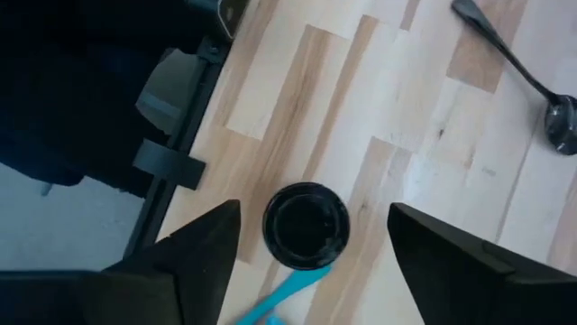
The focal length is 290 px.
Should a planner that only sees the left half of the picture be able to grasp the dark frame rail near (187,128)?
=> Yes.
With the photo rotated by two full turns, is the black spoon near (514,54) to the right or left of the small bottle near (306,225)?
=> Right.
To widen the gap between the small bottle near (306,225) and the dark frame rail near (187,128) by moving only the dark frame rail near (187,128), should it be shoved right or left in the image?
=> Left.
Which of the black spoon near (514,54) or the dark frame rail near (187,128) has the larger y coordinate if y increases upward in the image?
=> The black spoon.
